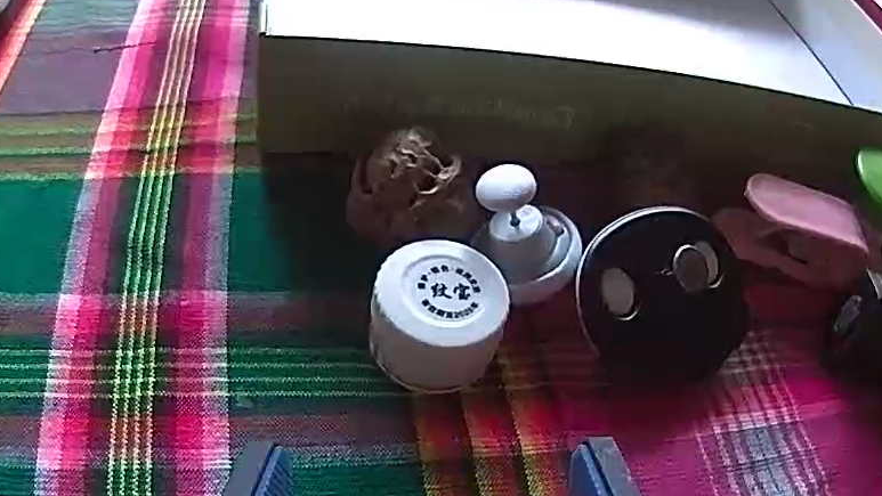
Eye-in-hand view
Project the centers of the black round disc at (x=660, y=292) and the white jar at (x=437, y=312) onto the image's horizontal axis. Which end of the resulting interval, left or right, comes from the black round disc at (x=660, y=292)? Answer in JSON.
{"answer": "right"}

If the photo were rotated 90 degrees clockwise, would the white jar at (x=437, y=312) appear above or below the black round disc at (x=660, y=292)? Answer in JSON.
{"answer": "above"}

